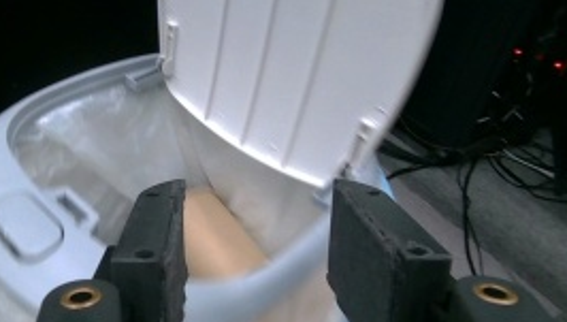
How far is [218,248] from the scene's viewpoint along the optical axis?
1.085 ft

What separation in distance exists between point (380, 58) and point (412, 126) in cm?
173.7

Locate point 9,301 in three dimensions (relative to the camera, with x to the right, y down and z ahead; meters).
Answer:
(-0.106, 0.054, 0.164)

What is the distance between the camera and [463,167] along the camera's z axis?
6.235 feet

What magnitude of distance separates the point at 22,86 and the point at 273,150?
4.612 feet

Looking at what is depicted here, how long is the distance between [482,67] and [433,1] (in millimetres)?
1539

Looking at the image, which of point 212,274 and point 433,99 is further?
point 433,99

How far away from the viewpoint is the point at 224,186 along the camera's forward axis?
34.8 centimetres

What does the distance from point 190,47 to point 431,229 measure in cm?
145.5

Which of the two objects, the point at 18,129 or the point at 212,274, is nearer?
the point at 18,129

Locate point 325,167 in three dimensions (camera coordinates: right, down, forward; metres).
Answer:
(0.022, 0.004, 0.261)

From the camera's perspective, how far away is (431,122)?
1826 millimetres

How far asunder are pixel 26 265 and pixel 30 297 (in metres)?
0.014

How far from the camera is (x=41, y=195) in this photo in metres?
0.191

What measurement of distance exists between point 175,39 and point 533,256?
159.8 centimetres

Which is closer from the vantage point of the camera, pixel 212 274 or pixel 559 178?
pixel 212 274

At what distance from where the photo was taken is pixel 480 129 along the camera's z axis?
6.106 ft

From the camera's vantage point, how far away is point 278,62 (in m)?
0.259

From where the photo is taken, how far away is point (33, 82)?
1.399m

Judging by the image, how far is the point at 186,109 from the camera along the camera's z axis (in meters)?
0.312

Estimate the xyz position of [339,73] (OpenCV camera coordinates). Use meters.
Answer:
(0.027, -0.043, 0.237)

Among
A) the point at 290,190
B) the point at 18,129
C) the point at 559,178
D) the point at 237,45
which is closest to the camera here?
the point at 18,129

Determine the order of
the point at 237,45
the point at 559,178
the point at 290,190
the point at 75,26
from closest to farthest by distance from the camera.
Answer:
the point at 237,45
the point at 290,190
the point at 75,26
the point at 559,178
